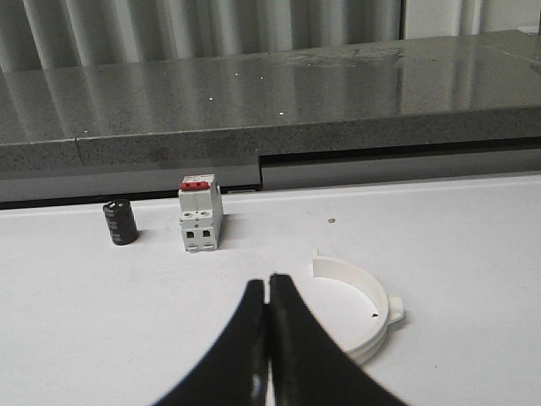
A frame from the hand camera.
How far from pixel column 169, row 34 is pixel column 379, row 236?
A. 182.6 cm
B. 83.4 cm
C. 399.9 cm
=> B.
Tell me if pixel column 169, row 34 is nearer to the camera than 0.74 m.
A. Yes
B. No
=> B.
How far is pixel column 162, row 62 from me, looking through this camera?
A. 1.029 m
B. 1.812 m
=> A.
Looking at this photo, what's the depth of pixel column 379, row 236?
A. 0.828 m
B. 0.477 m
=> B.
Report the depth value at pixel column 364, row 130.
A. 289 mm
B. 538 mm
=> B.
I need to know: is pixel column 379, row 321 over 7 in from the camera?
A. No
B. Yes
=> B.
